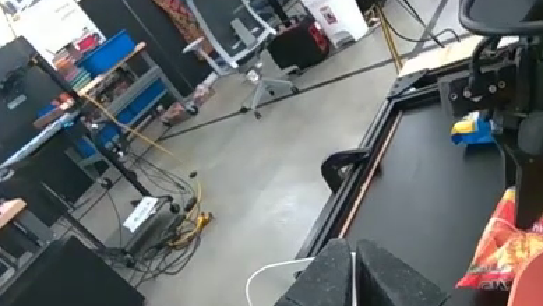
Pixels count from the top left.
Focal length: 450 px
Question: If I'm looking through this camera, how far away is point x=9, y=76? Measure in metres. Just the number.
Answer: 2.97

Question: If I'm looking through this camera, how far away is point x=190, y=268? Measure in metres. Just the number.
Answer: 2.69

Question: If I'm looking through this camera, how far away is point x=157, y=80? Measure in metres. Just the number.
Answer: 5.34

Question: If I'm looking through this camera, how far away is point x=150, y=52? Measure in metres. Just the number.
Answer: 5.39

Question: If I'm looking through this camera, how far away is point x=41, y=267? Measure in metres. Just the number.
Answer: 2.35

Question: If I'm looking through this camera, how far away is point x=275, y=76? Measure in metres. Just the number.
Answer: 4.72

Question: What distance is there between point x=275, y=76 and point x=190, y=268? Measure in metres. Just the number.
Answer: 2.56

